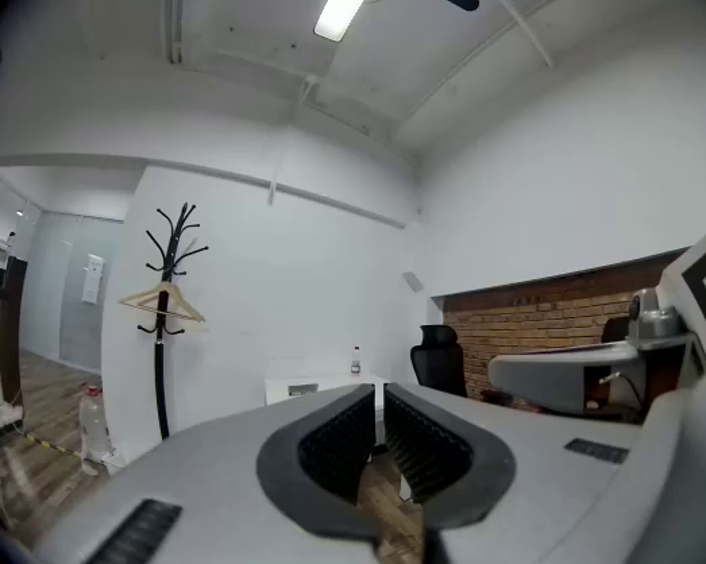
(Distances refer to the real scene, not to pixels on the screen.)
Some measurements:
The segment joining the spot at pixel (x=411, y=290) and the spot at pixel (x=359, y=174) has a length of 1.2 meters.
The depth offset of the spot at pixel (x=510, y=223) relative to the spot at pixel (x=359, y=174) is -0.7 meters.
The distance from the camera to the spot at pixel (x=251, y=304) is 1.3 meters.
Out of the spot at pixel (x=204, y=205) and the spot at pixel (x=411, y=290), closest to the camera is the spot at pixel (x=204, y=205).
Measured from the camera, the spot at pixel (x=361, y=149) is 1.9 meters away.
